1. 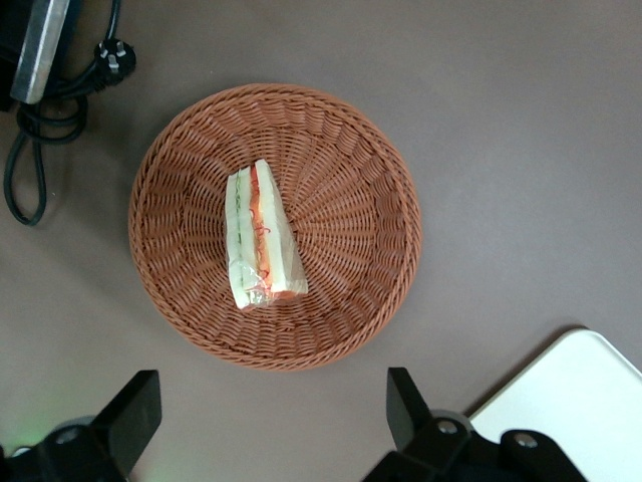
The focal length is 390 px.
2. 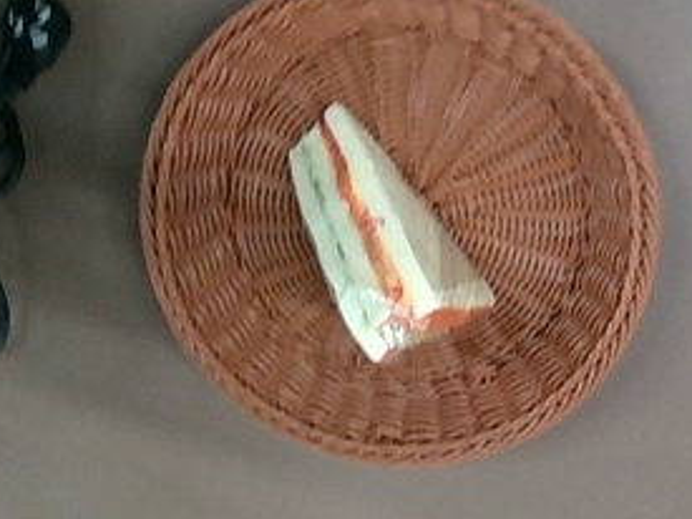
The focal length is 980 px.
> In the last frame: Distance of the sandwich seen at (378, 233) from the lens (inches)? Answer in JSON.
{"answer_in": 20.2}
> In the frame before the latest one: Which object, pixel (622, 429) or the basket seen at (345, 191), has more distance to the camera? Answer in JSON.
{"answer": "pixel (622, 429)"}
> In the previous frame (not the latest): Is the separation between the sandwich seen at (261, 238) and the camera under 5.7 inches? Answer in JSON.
{"answer": false}
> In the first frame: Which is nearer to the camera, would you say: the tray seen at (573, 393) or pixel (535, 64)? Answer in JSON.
{"answer": "pixel (535, 64)"}
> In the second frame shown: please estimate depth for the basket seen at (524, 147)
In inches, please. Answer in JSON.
{"answer_in": 22.3}
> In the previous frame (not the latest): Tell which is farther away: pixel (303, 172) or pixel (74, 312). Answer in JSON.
{"answer": "pixel (74, 312)"}
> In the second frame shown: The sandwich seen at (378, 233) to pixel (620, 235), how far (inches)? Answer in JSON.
{"answer_in": 5.6}
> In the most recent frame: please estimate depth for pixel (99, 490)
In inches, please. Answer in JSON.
{"answer_in": 27.7}
